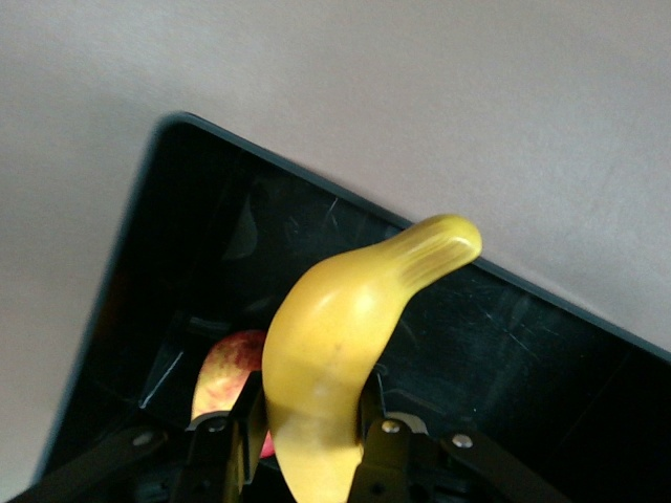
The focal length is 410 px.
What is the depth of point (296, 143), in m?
0.26
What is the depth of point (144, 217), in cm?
18.2
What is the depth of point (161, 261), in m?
0.23
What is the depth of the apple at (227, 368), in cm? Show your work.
True size ≈ 6.5 cm
Endpoints: (191, 419), (256, 330)
Apparent size = √((256 − 191)² + (419 − 330)²) = 110 px
Depth = focal length × true size ÷ apparent size = 410 × 6.5 ÷ 110 = 24.2 cm
